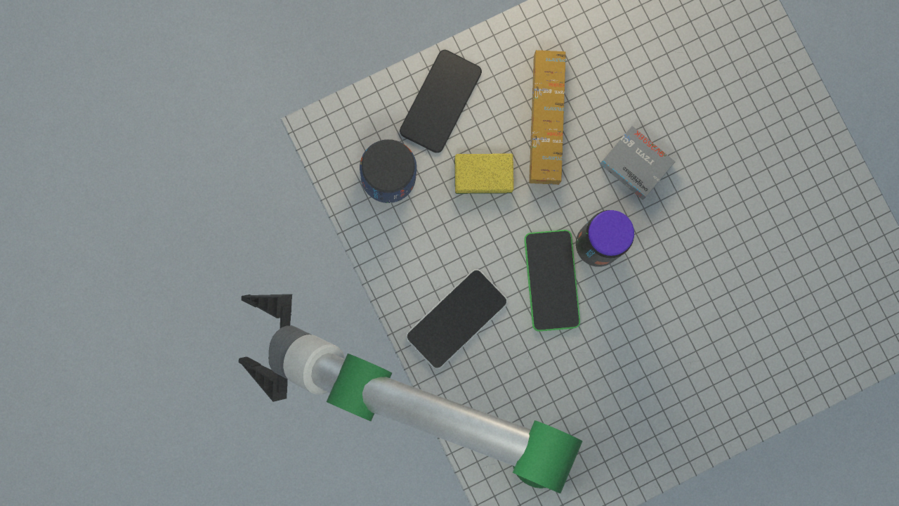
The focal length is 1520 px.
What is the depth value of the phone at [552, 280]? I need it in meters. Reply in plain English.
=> Roughly 2.30 meters from the viewpoint.
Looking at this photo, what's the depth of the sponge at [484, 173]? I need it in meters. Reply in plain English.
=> Somewhere near 2.29 meters.
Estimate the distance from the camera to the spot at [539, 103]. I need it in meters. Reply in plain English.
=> Maybe 2.30 meters.
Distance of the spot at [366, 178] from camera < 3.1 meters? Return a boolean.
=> True
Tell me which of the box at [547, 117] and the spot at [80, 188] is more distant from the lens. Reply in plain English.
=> The spot at [80, 188] is further away.
